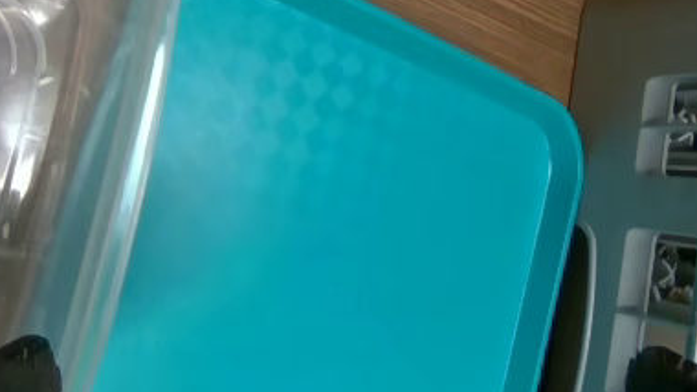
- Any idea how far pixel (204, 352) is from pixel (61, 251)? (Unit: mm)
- 85 mm.
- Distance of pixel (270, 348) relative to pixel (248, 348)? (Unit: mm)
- 12 mm.
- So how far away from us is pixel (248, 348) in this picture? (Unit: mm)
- 300 mm.
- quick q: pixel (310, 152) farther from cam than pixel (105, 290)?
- Yes.
